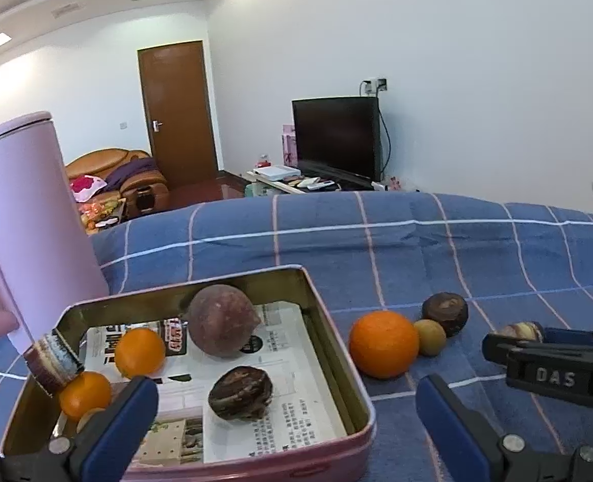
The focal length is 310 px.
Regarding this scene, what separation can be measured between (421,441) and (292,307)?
5.70 inches

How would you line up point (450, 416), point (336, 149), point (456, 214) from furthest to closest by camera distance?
point (336, 149), point (456, 214), point (450, 416)

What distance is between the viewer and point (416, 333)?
18.2 cm

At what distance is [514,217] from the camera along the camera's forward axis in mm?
300

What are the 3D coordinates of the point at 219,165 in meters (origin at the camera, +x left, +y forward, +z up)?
(1.069, 4.241, 1.087)

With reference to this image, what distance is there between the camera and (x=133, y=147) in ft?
11.497

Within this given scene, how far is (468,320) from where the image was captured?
22.9 centimetres

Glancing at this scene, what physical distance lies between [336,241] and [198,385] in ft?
0.599

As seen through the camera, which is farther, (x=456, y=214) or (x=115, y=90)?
(x=115, y=90)

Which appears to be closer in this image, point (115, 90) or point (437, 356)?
point (437, 356)

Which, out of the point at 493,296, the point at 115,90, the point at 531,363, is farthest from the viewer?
the point at 115,90

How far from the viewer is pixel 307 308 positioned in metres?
0.245

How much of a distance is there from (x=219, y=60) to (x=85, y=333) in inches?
158.51

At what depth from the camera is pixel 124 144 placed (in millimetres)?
3431

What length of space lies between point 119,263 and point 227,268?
142 mm

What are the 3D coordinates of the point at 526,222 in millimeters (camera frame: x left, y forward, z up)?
(-270, 295, 34)

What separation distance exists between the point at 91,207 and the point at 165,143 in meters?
2.297

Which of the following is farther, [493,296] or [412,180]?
[412,180]

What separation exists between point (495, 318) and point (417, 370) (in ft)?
0.338

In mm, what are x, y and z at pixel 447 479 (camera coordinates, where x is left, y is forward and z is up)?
(-81, 112, -118)

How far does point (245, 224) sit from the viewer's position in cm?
31.6

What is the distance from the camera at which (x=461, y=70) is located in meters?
1.057

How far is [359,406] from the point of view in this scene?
5.07 inches
